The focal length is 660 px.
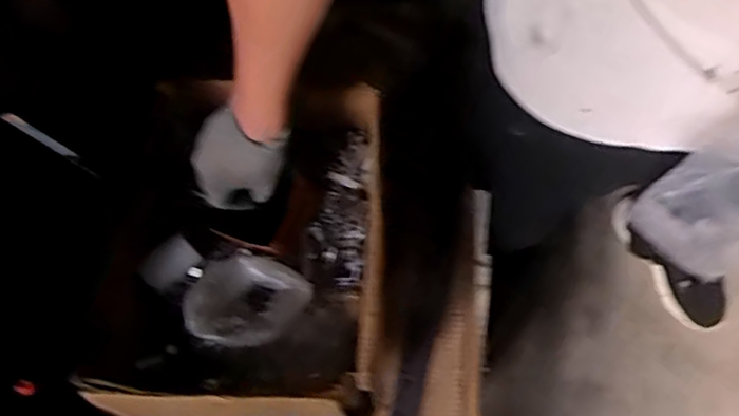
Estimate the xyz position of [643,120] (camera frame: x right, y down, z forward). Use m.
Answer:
(0.185, -0.059, 0.444)

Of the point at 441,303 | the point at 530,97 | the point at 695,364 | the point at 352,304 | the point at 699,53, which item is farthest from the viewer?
the point at 695,364

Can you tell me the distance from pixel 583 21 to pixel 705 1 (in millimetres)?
77

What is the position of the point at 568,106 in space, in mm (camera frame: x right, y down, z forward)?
(142, -73, 470)

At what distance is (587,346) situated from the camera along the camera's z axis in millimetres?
1336

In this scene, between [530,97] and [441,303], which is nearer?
[530,97]

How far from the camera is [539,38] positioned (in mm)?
444

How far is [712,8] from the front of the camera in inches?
13.97

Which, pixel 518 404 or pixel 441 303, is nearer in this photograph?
pixel 441 303

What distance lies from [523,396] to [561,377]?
86 mm

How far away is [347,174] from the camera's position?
31.99 inches

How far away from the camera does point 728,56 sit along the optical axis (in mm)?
371

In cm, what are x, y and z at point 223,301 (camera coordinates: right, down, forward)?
(-16.5, 10.6, 74.2)

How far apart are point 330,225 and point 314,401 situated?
0.790ft

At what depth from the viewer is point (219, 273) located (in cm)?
74.5

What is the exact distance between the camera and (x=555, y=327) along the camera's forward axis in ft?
4.42

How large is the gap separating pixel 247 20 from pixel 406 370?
19.88 inches

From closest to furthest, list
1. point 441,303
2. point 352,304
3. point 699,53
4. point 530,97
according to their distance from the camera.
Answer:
point 699,53
point 530,97
point 352,304
point 441,303

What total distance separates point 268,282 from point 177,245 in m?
0.12

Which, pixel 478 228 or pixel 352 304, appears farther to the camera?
pixel 478 228

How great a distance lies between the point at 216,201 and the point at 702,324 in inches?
41.32

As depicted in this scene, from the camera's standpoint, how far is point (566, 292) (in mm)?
1356

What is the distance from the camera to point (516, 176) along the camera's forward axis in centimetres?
91.2
